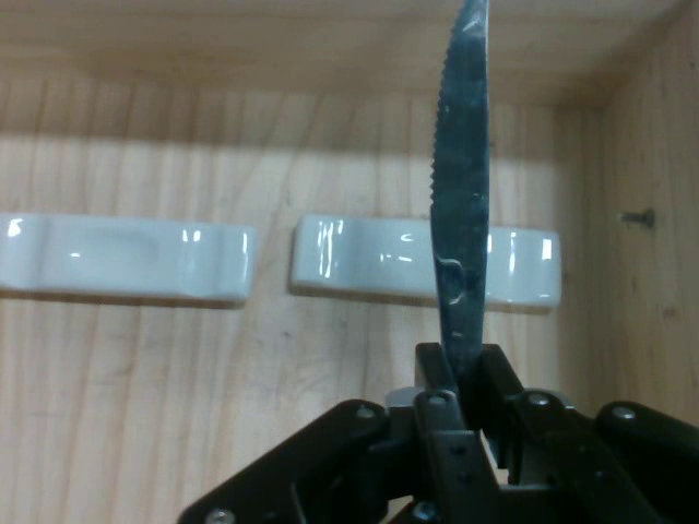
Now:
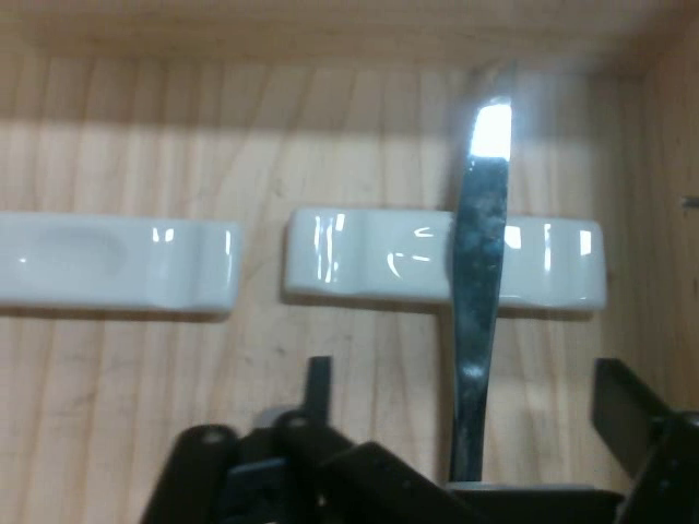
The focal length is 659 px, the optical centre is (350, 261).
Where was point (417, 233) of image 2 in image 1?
[404, 238]
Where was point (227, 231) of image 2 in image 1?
[244, 234]
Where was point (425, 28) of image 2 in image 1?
[414, 67]
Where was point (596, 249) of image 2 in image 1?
[555, 255]
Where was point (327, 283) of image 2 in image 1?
[327, 278]
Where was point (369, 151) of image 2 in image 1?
[366, 168]
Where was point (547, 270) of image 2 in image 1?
[512, 271]
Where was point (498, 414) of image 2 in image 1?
hidden
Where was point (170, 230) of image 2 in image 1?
[198, 232]
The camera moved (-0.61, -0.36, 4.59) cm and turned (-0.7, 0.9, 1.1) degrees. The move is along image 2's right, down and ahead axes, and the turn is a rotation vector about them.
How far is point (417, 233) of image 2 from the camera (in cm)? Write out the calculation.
Match in image 1: (404, 238)
Lens distortion: small
Corrected for the turn = (404, 238) rotated by (0.7, -0.9, -1.1) degrees = (393, 229)
Disparity in x = 393 - 417 = -24 px
Pixels from centre = 393 - 350 = 43 px
Depth = (focal length * move right - pixels from centre * move ahead) / disparity = (659 * (-0.61) - 43 * 4.59) / (-24) = (-401.99 - 197.37) / (-24) = -599.36 / (-24) = 25.0 cm
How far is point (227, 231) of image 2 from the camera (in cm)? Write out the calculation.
Match in image 1: (244, 234)
Lens distortion: small
Corrected for the turn = (244, 234) rotated by (0.7, -0.9, -1.1) degrees = (233, 228)
Disparity in x = 233 - 227 = 6 px, too small to triangulate
Estimated depth ~ 24.1 cm
